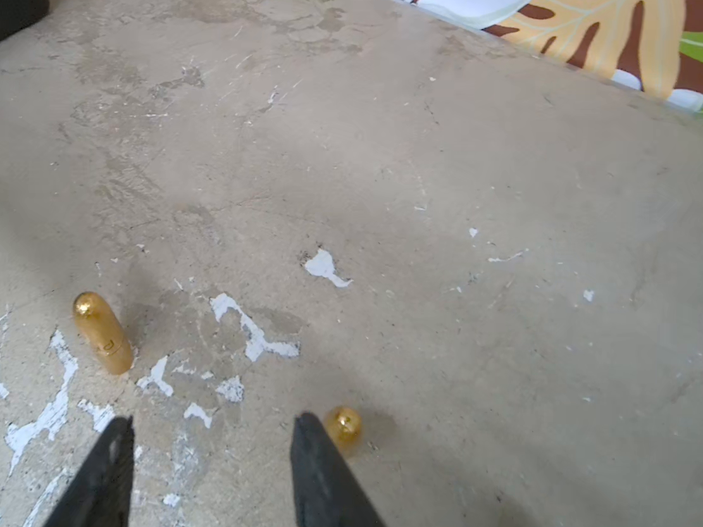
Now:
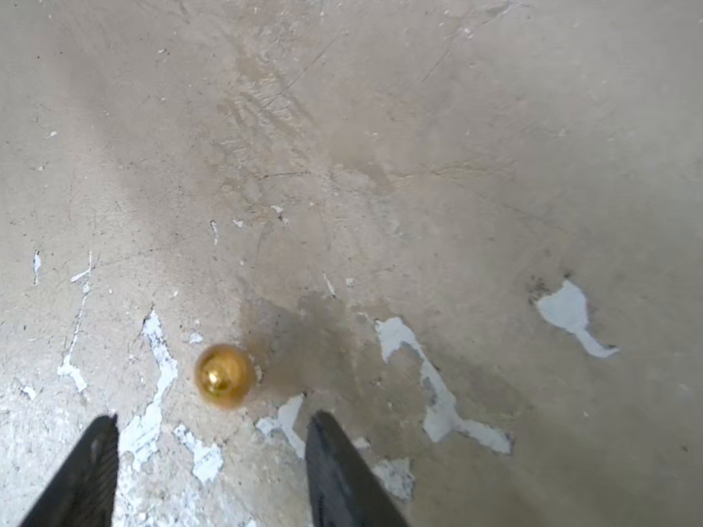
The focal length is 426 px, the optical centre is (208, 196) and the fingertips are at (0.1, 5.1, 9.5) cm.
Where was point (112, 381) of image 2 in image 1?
[29, 384]
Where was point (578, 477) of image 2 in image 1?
[338, 357]
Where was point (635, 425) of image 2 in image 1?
[366, 319]
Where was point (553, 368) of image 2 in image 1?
[318, 299]
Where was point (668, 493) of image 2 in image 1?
[388, 352]
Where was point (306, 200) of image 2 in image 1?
[159, 237]
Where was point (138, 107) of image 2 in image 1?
[38, 201]
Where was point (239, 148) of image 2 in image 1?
[111, 214]
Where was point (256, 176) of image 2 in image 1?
[124, 229]
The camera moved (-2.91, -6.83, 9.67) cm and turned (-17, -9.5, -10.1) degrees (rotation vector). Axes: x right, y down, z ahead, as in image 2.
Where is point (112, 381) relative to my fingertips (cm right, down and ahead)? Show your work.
Same point in image 1: (29, 384)
Lens distortion: small
Without the rotation = (29, 384) rotated by (17, 9.5, 10.1) degrees = (101, 218)
Disparity in y = 218 - 381 = -163 px
Pixels from centre = 218 - 196 = 22 px
Depth = (focal length · move down - pixels from centre · move ahead) / disparity = (426 · (-6.83) - 22 · 9.67) / (-163) = (-2909.58 - 212.74) / (-163) = -3122.32 / (-163) = 19.2 cm
Right of the camera ≈ -4.3 cm
Down from the camera ≈ 7.8 cm
From the fingertips = (right, down, depth) - fingertips = (-4.3, 7.8, 19.2) - (0.1, 5.1, 9.5) = (-4.4, 2.7, 9.7) cm
Between the fingers? no
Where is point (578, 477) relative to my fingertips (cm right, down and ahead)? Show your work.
Same point in image 1: (338, 357)
Lens distortion: small
Without the rotation = (338, 357) rotated by (17, 9.5, 10.1) degrees = (387, 255)
Disparity in y = 255 - 477 = -222 px
Pixels from centre = 255 - 196 = 59 px
Depth = (focal length · move down - pixels from centre · move ahead) / disparity = (426 · (-6.83) - 59 · 9.67) / (-222) = (-2909.58 - 570.53) / (-222) = -3480.11 / (-222) = 15.7 cm
Right of the camera ≈ 13.7 cm
Down from the camera ≈ 9.7 cm
From the fingertips = (right, down, depth) - fingertips = (13.7, 9.7, 15.7) - (0.1, 5.1, 9.5) = (13.6, 4.6, 6.2) cm
Between the fingers? no
